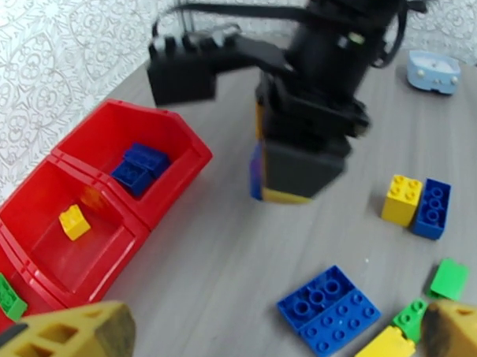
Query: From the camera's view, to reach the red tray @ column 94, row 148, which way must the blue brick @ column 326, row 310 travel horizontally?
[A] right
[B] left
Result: B
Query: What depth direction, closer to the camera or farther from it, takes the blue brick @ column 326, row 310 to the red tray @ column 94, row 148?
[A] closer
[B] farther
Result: B
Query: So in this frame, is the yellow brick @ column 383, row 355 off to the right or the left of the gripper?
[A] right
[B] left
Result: A
